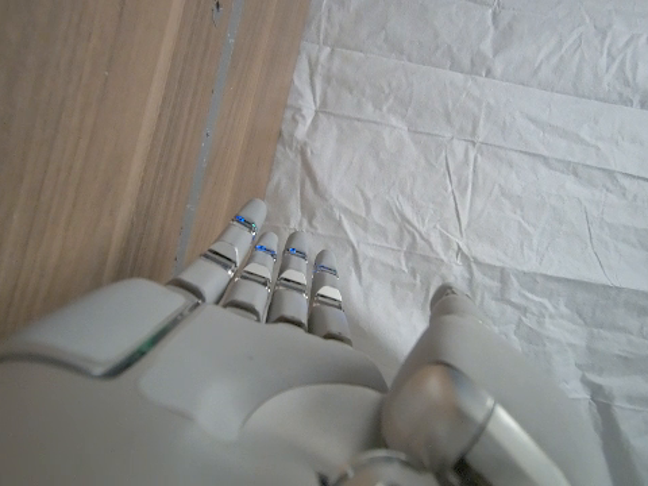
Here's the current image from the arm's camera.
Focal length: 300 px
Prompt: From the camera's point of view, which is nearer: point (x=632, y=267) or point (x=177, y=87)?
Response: Point (x=177, y=87)

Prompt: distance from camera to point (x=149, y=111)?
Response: 19 centimeters

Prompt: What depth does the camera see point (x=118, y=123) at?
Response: 17 centimeters

